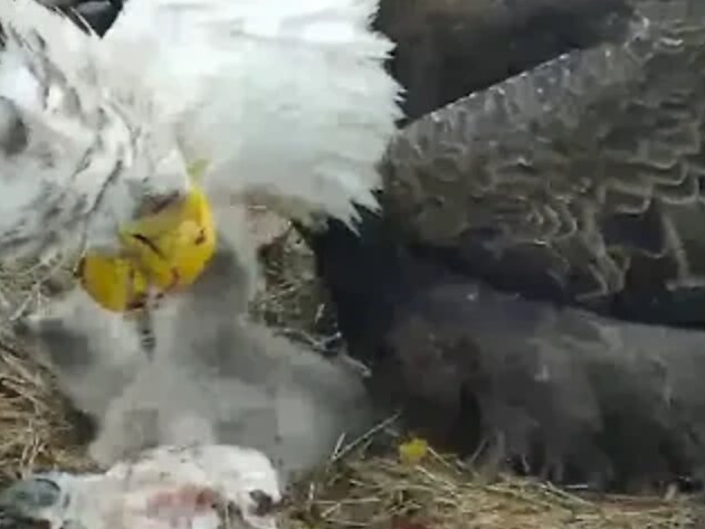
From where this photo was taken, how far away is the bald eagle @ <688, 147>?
About 130.0 cm

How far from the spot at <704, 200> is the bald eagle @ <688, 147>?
About 2.6 cm

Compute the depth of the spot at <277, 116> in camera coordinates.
About 134.2 cm

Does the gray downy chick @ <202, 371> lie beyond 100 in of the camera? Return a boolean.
False

